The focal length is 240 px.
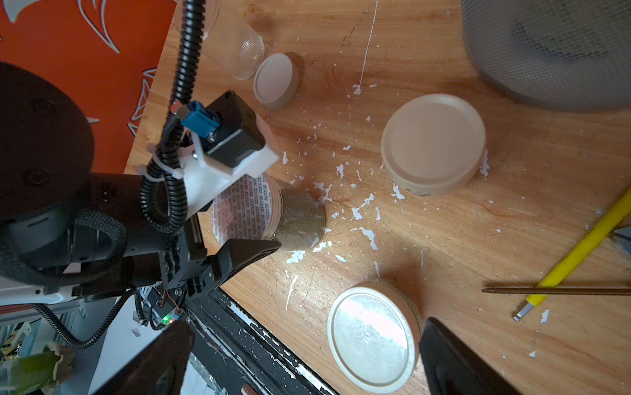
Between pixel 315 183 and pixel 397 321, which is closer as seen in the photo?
pixel 397 321

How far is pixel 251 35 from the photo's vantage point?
402 millimetres

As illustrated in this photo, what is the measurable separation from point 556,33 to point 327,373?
39.7cm

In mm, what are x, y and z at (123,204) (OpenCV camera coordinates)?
(-135, 5, 164)

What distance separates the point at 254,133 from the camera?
0.14 metres

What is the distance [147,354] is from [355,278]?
0.862ft

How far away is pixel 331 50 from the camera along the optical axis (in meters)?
0.37

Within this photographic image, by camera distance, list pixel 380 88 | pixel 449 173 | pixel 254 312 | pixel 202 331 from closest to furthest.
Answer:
1. pixel 449 173
2. pixel 380 88
3. pixel 254 312
4. pixel 202 331

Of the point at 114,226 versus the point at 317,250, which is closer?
the point at 114,226

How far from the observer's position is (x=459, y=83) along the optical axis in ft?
0.93

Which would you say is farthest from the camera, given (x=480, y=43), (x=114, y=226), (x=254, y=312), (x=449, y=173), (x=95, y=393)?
(x=254, y=312)

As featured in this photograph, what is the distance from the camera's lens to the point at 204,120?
129 mm

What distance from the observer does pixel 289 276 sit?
351mm

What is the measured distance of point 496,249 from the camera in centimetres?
24.9

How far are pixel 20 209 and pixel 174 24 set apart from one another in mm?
685

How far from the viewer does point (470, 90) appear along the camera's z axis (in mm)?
276

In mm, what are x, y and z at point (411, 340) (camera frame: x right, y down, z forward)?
(78, 109, 204)

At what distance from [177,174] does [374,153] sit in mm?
242

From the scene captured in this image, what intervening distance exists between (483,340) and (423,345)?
0.21 m

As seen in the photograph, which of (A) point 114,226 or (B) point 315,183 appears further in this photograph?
(B) point 315,183

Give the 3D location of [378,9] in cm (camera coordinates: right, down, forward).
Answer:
(8.7, -24.5, 33.8)

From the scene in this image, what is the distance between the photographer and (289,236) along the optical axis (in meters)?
0.26
